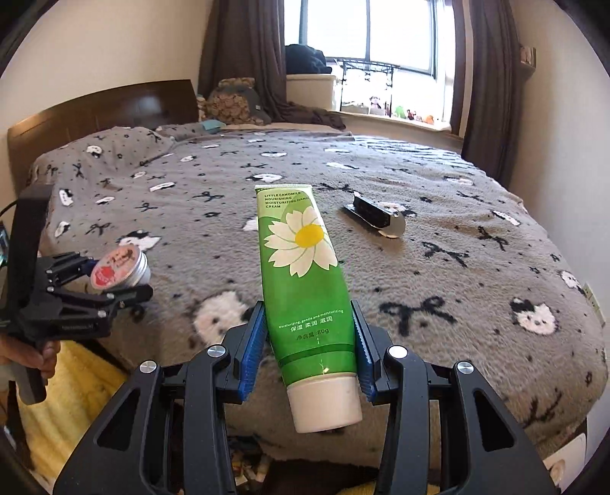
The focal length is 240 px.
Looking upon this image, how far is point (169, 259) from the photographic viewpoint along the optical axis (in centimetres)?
29.3

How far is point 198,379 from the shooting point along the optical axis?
60mm

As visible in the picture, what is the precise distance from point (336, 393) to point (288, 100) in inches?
77.80

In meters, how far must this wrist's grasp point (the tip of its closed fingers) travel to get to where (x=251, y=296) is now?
0.125

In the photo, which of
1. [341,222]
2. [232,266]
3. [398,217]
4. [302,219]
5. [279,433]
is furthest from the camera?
[341,222]

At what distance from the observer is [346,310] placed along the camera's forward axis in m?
0.102

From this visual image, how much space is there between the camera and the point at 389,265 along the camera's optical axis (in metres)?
0.281

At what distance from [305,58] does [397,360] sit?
6.768 ft

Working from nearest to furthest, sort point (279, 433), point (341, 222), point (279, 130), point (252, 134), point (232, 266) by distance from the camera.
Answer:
point (279, 433) < point (232, 266) < point (341, 222) < point (252, 134) < point (279, 130)

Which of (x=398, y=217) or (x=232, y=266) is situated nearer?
(x=232, y=266)

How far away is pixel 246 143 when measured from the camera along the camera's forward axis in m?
0.959

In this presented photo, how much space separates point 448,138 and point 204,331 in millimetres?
1897

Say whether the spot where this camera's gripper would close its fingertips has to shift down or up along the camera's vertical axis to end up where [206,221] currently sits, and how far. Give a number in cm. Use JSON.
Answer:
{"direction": "up", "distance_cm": 8.6}

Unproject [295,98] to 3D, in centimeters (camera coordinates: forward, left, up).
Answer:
(158.1, 6.7, 120.9)

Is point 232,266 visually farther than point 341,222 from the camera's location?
No

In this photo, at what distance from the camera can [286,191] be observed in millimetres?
154

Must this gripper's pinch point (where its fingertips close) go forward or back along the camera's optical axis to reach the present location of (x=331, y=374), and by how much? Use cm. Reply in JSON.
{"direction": "back", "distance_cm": 4.8}

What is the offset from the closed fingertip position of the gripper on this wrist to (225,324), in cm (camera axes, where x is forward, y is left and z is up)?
(8.4, 7.9, -3.6)

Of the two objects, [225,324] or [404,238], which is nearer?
[225,324]

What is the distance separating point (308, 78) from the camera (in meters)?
1.473

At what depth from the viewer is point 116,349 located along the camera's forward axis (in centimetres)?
19.4

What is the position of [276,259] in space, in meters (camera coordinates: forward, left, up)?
(0.123, 0.015, -0.005)

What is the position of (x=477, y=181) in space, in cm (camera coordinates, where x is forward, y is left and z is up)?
(60.6, -58.4, 23.1)

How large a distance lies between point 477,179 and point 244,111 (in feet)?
5.358

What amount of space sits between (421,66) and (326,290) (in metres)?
2.689

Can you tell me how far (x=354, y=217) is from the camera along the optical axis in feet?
1.285

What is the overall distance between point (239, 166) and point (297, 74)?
1393 millimetres
